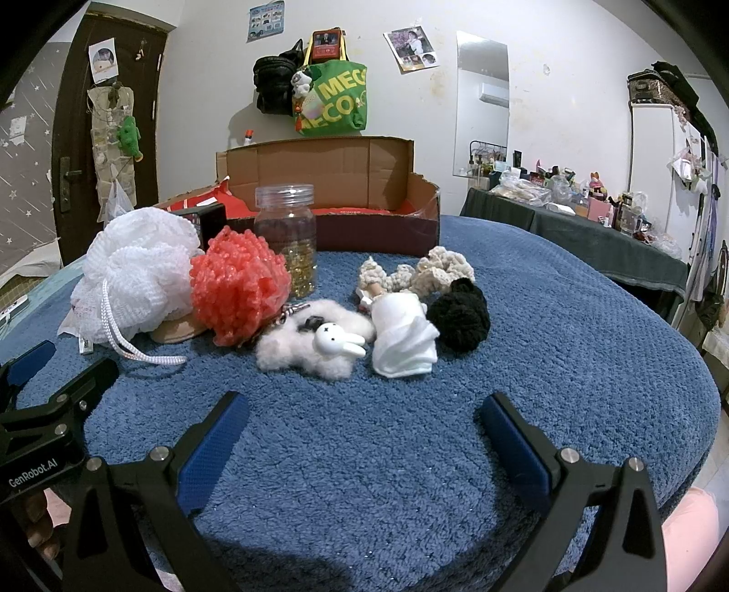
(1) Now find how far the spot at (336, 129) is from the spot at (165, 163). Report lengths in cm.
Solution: 110.5 centimetres.
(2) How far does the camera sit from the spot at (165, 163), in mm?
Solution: 1190 millimetres.
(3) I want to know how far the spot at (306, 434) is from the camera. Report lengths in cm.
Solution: 9.5 centimetres.
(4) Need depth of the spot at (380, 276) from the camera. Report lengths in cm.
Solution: 18.2 centimetres.
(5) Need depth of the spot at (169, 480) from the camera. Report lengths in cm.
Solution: 5.3 centimetres.
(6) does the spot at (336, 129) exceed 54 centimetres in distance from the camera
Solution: Yes.
